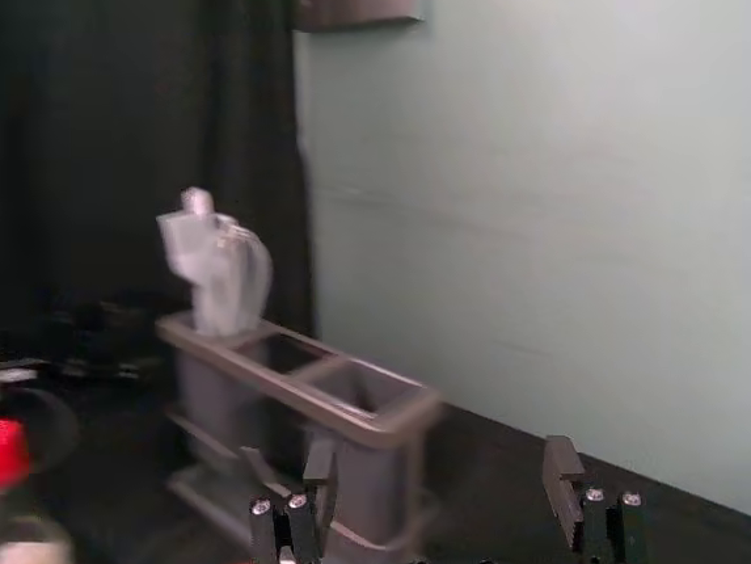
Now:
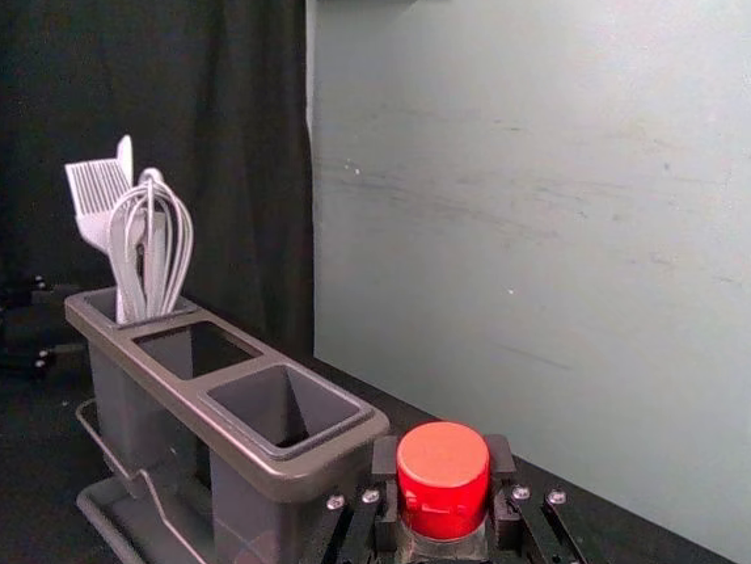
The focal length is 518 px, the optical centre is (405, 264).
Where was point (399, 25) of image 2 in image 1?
[386, 59]
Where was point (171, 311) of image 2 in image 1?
[247, 326]
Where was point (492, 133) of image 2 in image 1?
[474, 152]
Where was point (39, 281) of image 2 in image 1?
[106, 306]
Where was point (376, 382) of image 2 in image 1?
hidden
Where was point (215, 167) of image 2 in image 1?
[221, 191]
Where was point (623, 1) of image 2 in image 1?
[581, 40]
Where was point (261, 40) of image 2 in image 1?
[259, 74]
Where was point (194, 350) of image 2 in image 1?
[271, 355]
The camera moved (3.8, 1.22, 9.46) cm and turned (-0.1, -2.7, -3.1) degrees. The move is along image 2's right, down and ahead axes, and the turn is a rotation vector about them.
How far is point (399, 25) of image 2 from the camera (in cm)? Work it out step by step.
Match in image 1: (386, 59)
Lens distortion: small
Without the rotation = (386, 59) rotated by (0.1, 2.7, 3.1) degrees = (422, 58)
Disparity in y = 58 − 25 = 33 px
Pixels from centre = 58 − 264 = -206 px
Depth = (focal length × move down − pixels from centre × move ahead) ÷ disparity = (518 × 1.22 − (-206) × 9.46) ÷ 33 = (631.96 − (-1948.76)) ÷ 33 = 2580.72 ÷ 33 = 78.2 cm
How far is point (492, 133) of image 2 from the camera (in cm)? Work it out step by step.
Match in image 1: (474, 152)
Lens distortion: small
Without the rotation = (474, 152) rotated by (0.1, 2.7, 3.1) degrees = (505, 155)
Disparity in y = 155 − 133 = 22 px
Pixels from centre = 155 − 264 = -109 px
Depth = (focal length × move down − pixels from centre × move ahead) ÷ disparity = (518 × 1.22 − (-109) × 9.46) ÷ 22 = (631.96 − (-1031.14)) ÷ 22 = 1663.1 ÷ 22 = 75.6 cm
